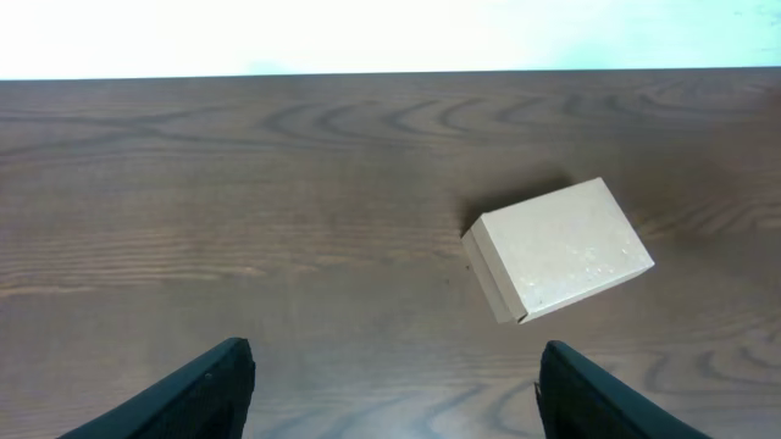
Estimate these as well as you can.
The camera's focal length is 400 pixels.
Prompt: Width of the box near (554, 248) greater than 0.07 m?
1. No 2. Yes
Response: 2. Yes

